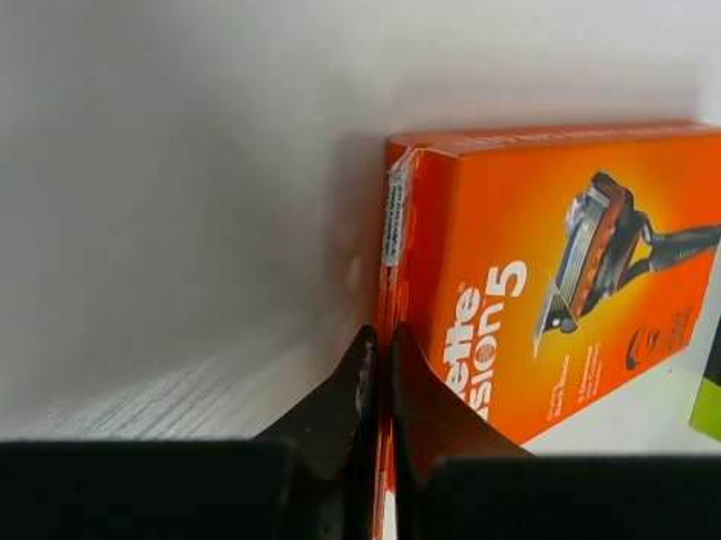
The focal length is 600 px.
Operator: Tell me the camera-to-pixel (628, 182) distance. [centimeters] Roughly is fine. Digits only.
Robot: 18
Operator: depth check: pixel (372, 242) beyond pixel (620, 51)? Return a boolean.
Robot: false
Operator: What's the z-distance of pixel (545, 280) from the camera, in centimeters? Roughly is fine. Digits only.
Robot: 16
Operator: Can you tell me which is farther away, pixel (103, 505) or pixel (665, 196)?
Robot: pixel (665, 196)
